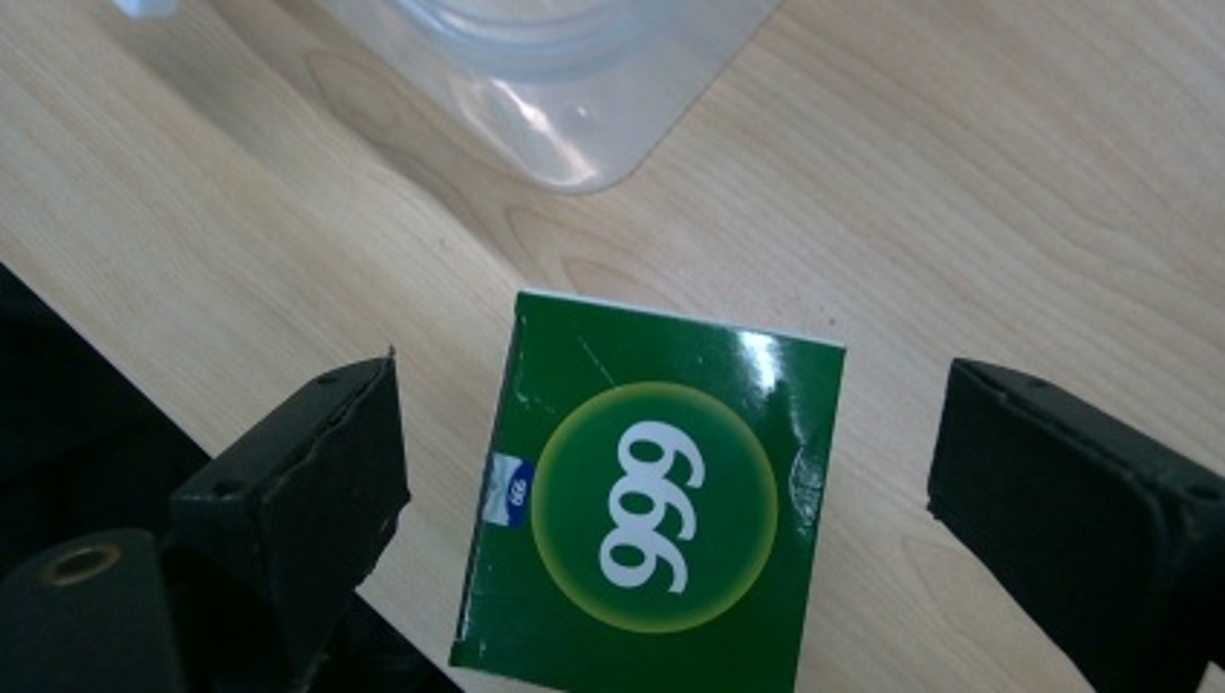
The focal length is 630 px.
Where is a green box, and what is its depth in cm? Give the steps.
Pixel: (645, 538)
Opposite edges: (485, 478), (812, 536)
Size in pixels = sqrt((812 - 485)^2 + (536 - 478)^2) = 332 px
Actual size ≈ 7.2 cm
Distance from the camera = focal length * actual size / size in pixels = 630 * 7.2 / 332 = 13.7 cm
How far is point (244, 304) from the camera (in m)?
0.22
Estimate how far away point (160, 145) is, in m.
0.23
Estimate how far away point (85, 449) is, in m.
0.25
